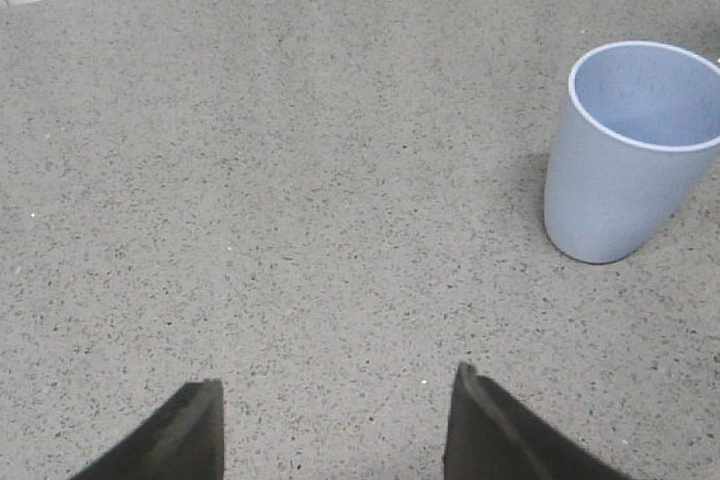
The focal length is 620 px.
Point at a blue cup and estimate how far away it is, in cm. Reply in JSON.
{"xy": [636, 154], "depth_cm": 28.2}
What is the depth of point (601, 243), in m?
0.346
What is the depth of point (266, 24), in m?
0.521
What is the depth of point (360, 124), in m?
0.448
